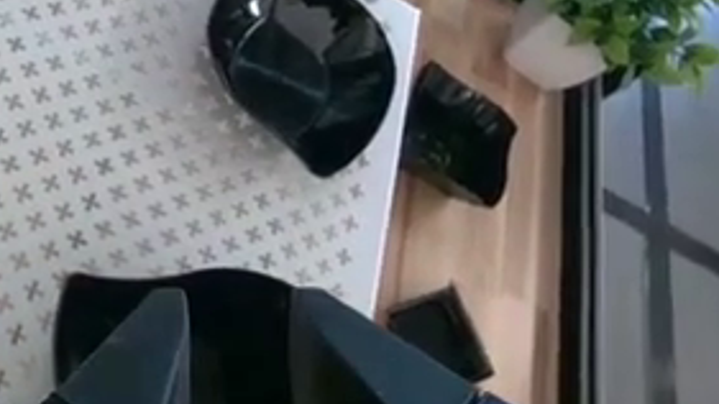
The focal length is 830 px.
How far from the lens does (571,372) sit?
0.610 metres

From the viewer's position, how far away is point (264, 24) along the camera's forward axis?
0.336m

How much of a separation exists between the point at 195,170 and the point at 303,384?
0.231 meters

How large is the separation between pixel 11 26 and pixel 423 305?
0.334 metres

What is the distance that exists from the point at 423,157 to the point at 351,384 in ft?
1.680

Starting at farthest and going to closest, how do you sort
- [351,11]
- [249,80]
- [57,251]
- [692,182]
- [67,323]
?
[692,182] → [351,11] → [249,80] → [57,251] → [67,323]

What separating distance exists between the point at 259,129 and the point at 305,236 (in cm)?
4.9

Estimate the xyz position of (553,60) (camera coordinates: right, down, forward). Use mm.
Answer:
(146, -111, 694)

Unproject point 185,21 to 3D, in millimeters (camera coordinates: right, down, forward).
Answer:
(-74, -77, 346)

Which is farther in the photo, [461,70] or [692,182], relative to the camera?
[692,182]

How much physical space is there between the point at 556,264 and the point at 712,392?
1678 mm

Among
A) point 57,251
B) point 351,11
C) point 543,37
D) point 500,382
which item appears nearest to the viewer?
point 57,251

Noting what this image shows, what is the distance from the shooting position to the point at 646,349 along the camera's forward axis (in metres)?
2.075

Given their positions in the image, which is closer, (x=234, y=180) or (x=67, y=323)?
(x=67, y=323)

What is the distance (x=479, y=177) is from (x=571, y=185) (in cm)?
12.2

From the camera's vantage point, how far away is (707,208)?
8.033ft

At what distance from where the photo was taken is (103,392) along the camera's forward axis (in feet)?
0.237

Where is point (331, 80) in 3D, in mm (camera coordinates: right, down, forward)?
(-13, -50, 347)

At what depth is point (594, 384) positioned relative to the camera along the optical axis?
0.609 metres

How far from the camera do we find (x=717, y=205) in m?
2.485

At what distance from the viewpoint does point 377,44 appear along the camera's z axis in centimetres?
37.1

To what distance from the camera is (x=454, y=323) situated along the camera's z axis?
0.558m
